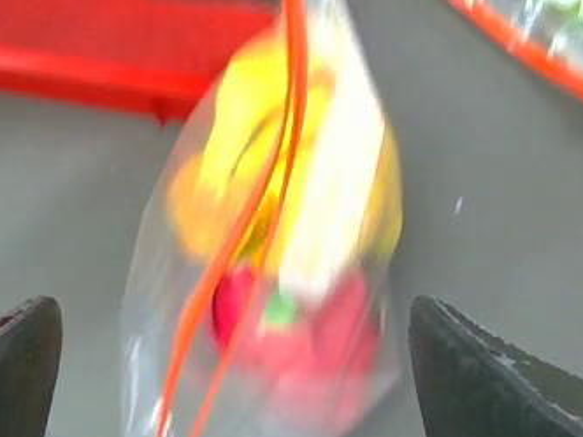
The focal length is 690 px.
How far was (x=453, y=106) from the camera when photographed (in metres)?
0.497

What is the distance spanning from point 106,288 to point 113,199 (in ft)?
0.211

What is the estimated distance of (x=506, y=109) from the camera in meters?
0.495

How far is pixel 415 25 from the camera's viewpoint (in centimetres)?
52.1

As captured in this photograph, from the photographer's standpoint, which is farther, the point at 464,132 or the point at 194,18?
the point at 194,18

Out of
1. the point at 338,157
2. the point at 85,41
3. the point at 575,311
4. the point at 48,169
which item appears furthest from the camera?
the point at 85,41

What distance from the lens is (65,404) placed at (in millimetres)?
429

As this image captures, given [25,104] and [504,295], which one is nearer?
[504,295]

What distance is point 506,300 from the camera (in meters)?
0.448

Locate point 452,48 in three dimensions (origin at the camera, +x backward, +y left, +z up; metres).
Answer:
(-0.514, -0.118, 0.126)

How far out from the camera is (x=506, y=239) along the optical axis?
46.2cm

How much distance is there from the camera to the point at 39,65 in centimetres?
42.2

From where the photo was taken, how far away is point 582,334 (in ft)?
1.444

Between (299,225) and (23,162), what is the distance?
0.919ft

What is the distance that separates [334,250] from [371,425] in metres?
0.171

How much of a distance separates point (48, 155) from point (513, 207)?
32.7 cm

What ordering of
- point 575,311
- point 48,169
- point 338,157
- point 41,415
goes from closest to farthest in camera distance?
point 41,415
point 338,157
point 575,311
point 48,169

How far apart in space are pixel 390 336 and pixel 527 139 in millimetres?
171

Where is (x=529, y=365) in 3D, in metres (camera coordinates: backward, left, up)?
(-0.107, -0.036, -0.023)

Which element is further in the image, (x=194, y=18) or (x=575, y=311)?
(x=194, y=18)

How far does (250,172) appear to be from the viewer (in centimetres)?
29.8

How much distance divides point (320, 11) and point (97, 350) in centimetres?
27.5

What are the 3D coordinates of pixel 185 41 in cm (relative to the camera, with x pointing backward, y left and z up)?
(-51.6, 8.1, 13.4)
